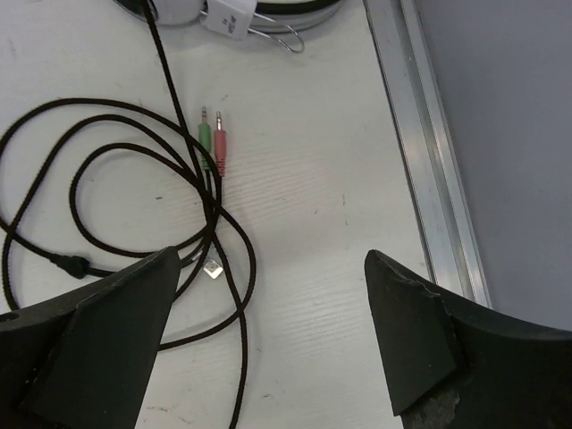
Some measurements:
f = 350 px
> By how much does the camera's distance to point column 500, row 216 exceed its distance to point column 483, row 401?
20.8 cm
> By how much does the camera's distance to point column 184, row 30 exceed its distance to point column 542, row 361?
21.6 cm
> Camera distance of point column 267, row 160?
27.0 cm
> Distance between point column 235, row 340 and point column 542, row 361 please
24.5 cm
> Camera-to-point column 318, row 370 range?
27.4 cm
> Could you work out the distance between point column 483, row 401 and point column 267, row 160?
22.6 cm
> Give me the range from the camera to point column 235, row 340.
26.9 cm
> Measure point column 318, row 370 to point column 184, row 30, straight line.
28.2 cm
